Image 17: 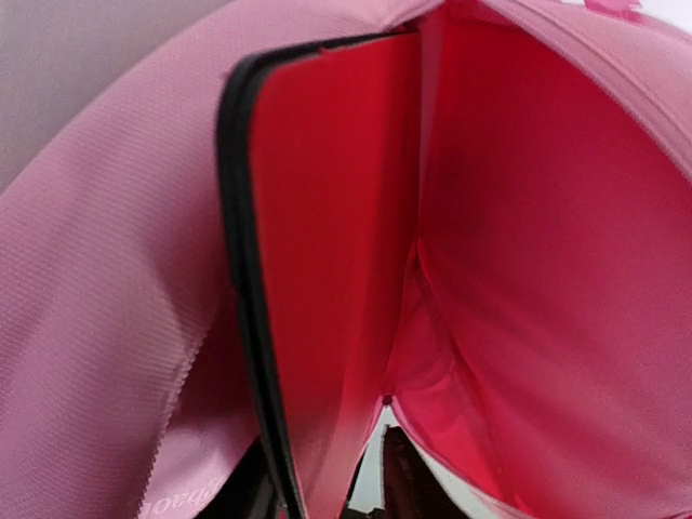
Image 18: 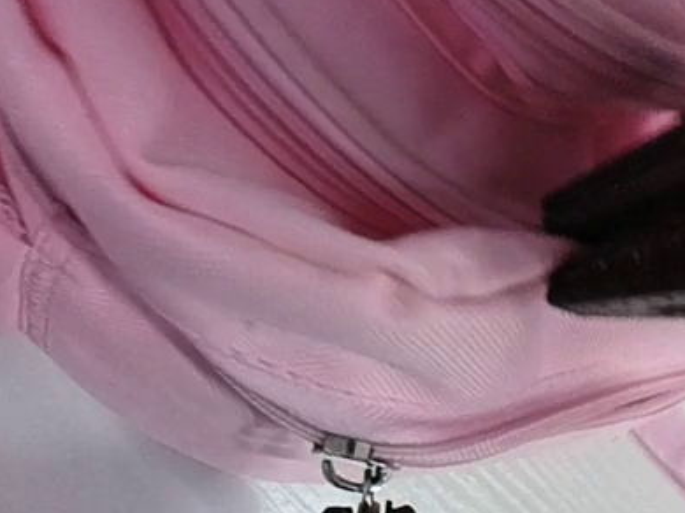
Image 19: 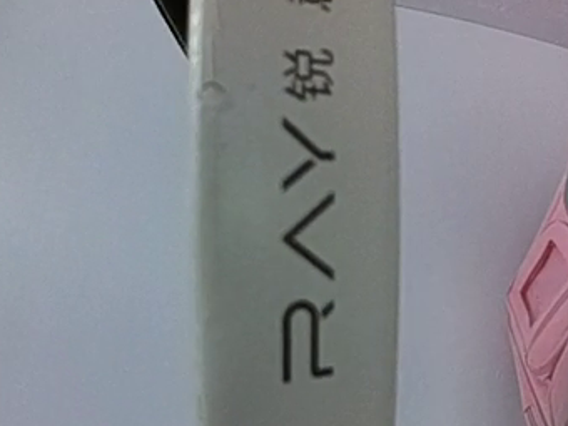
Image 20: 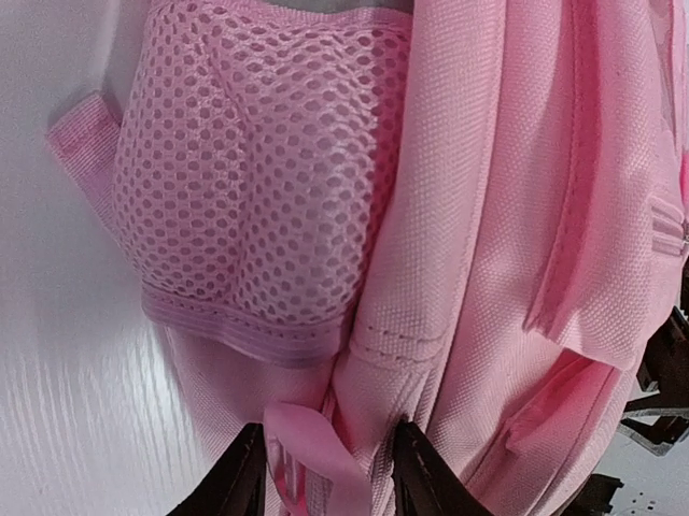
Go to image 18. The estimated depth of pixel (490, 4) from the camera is 8.8 cm.
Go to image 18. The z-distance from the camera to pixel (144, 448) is 13.7 cm.
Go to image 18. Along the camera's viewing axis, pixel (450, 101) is 9.5 cm out.
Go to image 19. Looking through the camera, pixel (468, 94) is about 67.4 cm away.
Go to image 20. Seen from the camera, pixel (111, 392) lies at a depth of 12.4 cm.
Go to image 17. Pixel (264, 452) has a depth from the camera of 7.5 cm.
